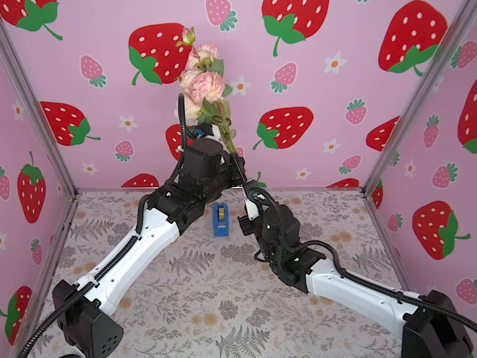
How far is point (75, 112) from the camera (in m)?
1.015
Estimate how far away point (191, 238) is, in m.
1.083
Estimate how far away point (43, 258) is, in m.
1.067
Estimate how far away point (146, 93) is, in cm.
93.9
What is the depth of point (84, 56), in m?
0.885
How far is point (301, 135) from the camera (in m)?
1.086
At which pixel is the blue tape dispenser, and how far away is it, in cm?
(221, 212), 108.5 cm
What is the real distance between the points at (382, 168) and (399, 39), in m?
0.444
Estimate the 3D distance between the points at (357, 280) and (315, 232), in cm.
58.9
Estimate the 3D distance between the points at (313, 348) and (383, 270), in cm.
36.8
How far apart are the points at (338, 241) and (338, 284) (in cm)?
58.8
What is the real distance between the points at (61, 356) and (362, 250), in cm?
96.0
